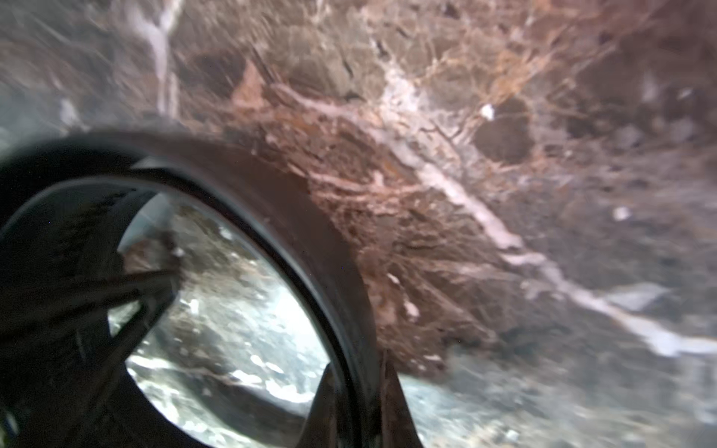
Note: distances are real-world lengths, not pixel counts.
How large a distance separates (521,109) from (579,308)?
62 mm

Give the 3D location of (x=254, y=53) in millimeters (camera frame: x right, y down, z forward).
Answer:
(-35, -58, 88)

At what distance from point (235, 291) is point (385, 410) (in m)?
0.078

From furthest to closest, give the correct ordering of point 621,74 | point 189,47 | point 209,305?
point 209,305 → point 189,47 → point 621,74

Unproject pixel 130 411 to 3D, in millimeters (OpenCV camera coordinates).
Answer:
(-115, 87, 129)

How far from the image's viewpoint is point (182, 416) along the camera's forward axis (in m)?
0.139

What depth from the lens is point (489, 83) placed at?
7.4 centimetres

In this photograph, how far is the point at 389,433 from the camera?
62 millimetres

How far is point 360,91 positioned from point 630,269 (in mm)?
98

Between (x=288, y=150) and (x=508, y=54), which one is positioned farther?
(x=288, y=150)

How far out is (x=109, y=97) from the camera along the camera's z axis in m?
0.105

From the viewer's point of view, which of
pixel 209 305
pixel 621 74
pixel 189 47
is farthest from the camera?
pixel 209 305

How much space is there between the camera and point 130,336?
10.3 centimetres

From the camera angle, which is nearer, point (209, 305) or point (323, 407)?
point (323, 407)

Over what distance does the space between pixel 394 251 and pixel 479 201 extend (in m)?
0.032

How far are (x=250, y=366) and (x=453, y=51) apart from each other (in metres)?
0.143

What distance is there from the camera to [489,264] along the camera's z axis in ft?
0.279

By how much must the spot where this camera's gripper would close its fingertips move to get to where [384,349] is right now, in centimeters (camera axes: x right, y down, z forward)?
(1.1, -0.6, 0.6)

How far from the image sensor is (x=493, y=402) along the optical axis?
9.5cm

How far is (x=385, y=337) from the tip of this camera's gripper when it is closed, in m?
0.017

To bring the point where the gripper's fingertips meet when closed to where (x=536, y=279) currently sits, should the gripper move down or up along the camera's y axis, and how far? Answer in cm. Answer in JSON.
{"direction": "up", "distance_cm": 3.5}

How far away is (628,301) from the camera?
0.077 m

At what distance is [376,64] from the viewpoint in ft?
0.263

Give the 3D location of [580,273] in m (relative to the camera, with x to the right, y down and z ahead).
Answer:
(0.071, 0.013, 0.079)

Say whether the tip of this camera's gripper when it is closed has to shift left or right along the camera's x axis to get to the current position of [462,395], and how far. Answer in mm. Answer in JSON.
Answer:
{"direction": "right", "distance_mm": 42}

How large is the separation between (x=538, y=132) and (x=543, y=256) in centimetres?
3.6

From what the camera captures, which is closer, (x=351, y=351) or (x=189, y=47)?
(x=351, y=351)
